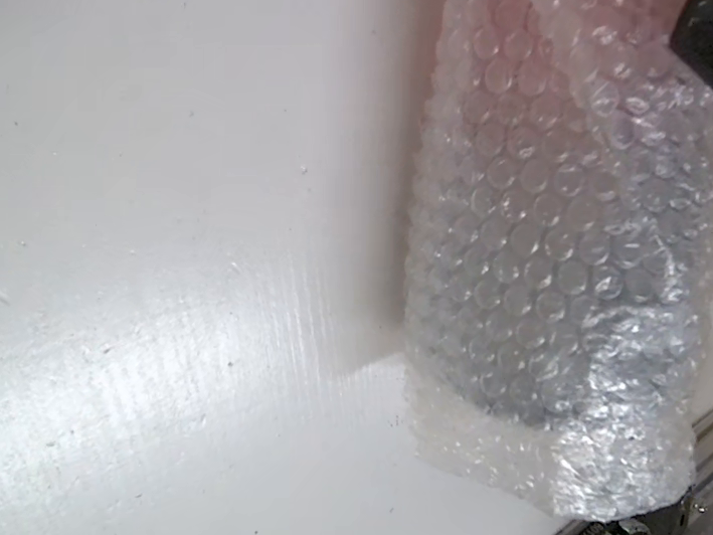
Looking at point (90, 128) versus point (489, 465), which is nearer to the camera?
point (90, 128)

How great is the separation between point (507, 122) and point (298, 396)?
127mm

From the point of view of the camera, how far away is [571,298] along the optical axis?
24.2 centimetres

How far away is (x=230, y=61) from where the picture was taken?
220 mm

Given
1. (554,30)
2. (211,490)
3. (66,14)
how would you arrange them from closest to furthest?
1. (66,14)
2. (554,30)
3. (211,490)

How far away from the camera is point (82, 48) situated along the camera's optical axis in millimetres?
193

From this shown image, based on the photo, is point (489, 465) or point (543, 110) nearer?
point (543, 110)

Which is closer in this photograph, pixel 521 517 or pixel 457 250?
pixel 457 250

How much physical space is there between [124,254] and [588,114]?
0.159m

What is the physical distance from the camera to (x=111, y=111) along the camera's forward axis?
0.660 ft

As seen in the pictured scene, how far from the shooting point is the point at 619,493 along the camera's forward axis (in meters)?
0.267

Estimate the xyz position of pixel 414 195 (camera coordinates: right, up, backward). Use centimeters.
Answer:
(2.3, 2.7, -27.3)

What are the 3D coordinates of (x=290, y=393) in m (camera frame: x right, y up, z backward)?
(-0.026, -0.047, -0.267)

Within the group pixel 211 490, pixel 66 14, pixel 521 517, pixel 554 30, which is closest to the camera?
pixel 66 14

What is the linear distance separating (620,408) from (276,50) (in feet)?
0.572

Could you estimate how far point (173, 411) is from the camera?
0.237 metres

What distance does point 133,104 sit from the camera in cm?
20.4

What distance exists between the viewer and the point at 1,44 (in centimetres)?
18.0

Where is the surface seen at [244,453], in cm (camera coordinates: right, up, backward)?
(-4.3, -6.8, -26.0)

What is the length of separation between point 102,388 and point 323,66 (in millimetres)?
128

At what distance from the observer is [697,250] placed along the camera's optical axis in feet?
0.800

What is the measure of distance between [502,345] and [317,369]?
0.243 feet

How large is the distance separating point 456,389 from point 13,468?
16.1 centimetres
